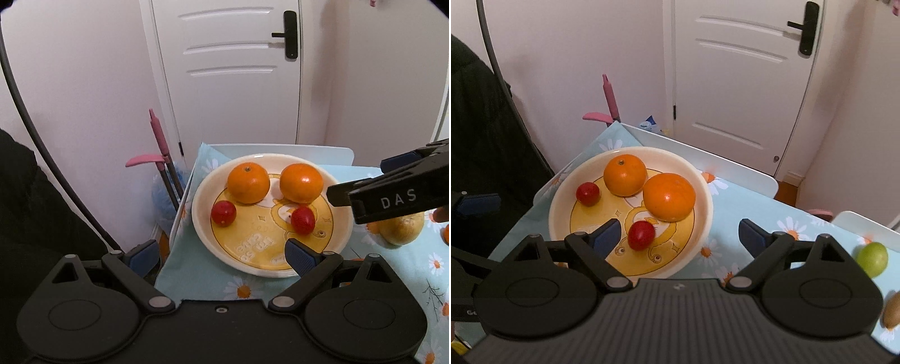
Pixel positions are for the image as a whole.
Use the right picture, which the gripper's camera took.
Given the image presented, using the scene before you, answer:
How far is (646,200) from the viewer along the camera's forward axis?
23.6 centimetres

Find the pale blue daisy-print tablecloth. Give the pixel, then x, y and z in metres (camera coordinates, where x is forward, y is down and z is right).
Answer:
[731, 196], at (0.284, 0.034, 0.076)

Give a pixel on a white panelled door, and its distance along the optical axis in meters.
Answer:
(731, 84), 1.059 meters

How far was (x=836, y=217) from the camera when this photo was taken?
23.3cm

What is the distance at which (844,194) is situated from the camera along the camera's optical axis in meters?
0.54

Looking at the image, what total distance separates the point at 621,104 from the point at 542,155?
47.9 centimetres

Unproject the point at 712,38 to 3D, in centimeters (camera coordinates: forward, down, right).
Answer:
(92.9, -70.4, 17.9)

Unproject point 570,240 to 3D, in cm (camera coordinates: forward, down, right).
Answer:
(8.1, 3.1, -4.7)

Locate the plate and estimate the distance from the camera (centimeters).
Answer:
(705, 196), 24.5 centimeters

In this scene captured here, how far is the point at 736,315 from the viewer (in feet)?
0.14

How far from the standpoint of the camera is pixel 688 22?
91.4 cm

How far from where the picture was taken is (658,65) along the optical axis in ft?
3.65

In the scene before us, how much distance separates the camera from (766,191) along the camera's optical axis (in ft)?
0.90

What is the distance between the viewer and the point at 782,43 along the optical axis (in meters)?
0.76

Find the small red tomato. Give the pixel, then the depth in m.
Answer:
(641,235), 0.212 m

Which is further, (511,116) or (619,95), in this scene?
(619,95)

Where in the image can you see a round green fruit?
(873, 259)

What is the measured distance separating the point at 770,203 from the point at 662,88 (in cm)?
116.4

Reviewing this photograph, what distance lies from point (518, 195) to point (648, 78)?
3.031 feet

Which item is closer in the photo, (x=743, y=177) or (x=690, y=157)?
(x=743, y=177)

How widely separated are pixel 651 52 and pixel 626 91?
0.27m

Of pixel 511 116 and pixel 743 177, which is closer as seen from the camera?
pixel 743 177
